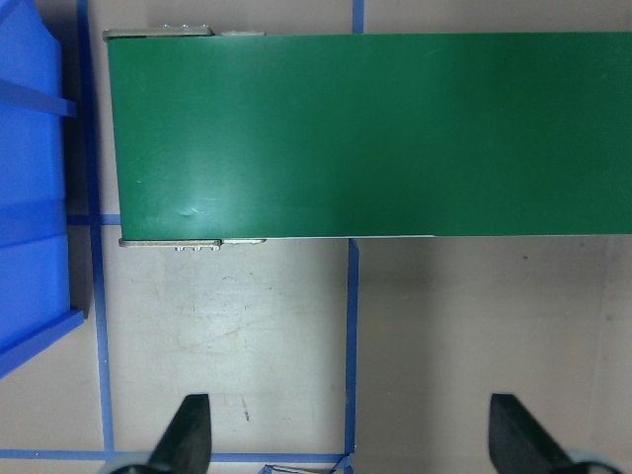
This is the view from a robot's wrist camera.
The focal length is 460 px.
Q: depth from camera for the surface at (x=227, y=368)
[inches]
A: about 17.6 inches
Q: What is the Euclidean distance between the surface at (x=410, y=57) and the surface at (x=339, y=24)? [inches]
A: about 3.7 inches
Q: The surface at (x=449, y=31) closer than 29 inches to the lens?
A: yes
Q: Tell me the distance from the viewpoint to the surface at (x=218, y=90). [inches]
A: about 13.4 inches
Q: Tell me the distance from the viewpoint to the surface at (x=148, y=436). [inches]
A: about 18.0 inches
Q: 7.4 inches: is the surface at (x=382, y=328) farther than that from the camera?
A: yes
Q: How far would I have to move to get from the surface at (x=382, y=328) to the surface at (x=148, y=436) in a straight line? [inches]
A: about 10.2 inches
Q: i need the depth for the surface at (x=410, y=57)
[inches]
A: about 13.3 inches
